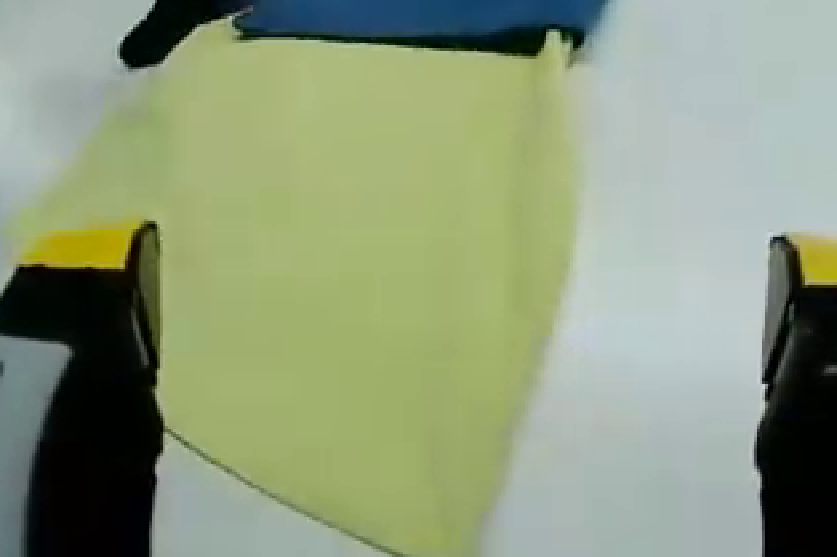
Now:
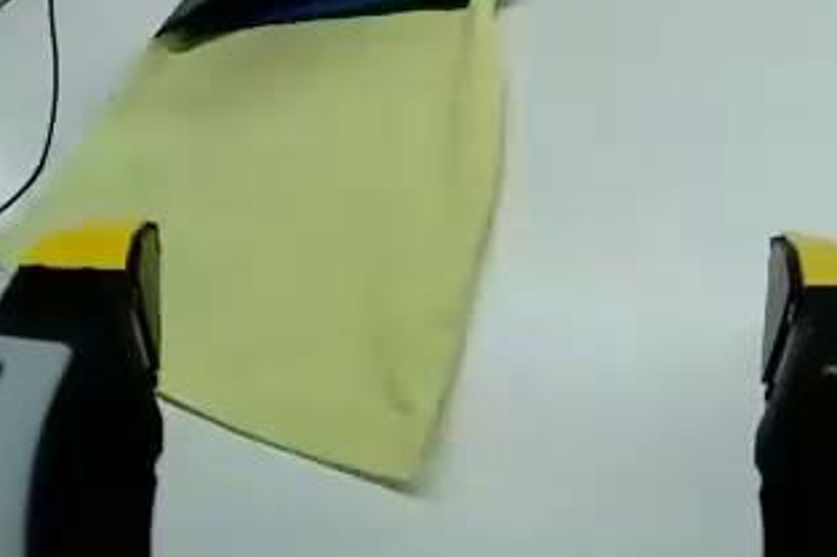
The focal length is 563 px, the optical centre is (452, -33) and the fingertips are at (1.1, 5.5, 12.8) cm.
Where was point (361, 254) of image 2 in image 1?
[413, 318]
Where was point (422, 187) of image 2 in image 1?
[485, 255]
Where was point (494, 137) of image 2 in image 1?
[564, 203]
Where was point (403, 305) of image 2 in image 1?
[460, 382]
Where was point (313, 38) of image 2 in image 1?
[363, 62]
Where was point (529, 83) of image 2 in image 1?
[603, 145]
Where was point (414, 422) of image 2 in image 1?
[464, 505]
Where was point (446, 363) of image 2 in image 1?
[504, 446]
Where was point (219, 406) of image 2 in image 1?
[244, 460]
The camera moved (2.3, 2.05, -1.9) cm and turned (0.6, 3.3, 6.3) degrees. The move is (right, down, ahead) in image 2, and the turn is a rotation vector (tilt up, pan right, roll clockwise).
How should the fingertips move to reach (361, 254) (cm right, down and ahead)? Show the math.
Match in image 1: (413, 318)
Lens distortion: too large to triangulate
Estimated depth ≈ 18.1 cm
Right of the camera ≈ -3.3 cm
Down from the camera ≈ 10.3 cm
From the fingertips = (right, down, depth) - fingertips = (-3.3, 10.3, 18.1) - (1.1, 5.5, 12.8) = (-4.4, 4.8, 5.3) cm
Between the fingers? no
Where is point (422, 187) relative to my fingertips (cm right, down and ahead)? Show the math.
Match in image 1: (485, 255)
Lens distortion: too large to triangulate
Estimated depth ≈ 19.6 cm
Right of the camera ≈ -1.1 cm
Down from the camera ≈ 8.1 cm
From the fingertips = (right, down, depth) - fingertips = (-1.1, 8.1, 19.6) - (1.1, 5.5, 12.8) = (-2.2, 2.6, 6.8) cm
Between the fingers? no
